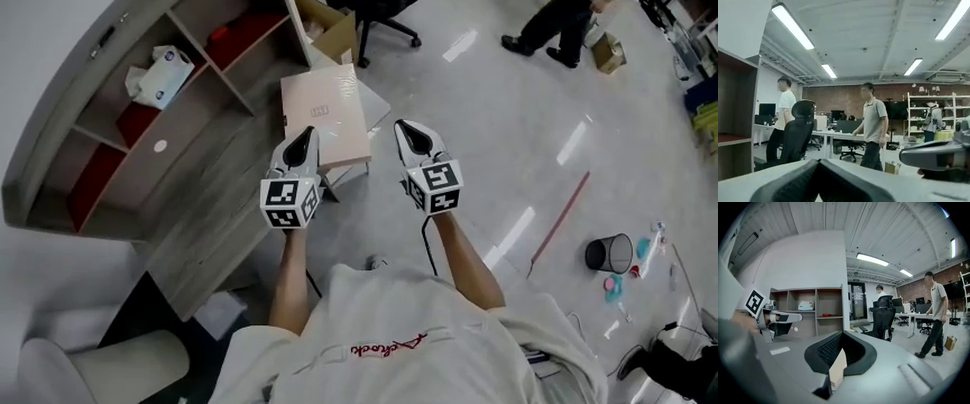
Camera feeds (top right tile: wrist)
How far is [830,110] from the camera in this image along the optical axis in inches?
197.34

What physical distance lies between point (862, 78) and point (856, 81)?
0.262m

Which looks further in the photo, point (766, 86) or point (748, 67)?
point (766, 86)

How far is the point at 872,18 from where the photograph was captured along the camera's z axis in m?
2.096

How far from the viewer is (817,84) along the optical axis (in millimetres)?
5128

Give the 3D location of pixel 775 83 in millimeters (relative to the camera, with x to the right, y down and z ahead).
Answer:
(-2492, -676, 3944)

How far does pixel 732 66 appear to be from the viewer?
322 mm

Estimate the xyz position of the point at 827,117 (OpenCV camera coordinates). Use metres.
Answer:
(-0.346, 0.345, 2.503)

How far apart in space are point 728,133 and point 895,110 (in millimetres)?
4986

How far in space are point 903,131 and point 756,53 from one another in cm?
532.6

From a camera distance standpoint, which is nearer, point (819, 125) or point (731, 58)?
point (731, 58)

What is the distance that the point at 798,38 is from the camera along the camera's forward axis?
1941 millimetres

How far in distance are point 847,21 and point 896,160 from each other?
11.246 feet

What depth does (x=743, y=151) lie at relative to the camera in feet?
1.118

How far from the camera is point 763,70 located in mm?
3409

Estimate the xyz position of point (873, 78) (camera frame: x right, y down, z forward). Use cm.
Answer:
(124.9, -91.5, 509.6)

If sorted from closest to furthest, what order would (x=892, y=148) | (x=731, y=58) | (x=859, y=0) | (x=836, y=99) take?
1. (x=731, y=58)
2. (x=859, y=0)
3. (x=892, y=148)
4. (x=836, y=99)

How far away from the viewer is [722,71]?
1.035 ft

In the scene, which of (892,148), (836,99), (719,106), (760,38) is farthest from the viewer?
(836,99)

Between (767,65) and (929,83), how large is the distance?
643.3cm

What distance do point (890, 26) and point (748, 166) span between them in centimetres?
298.9

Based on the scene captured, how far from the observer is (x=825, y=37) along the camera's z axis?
8.662 ft

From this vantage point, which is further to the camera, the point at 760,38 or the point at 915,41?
the point at 915,41
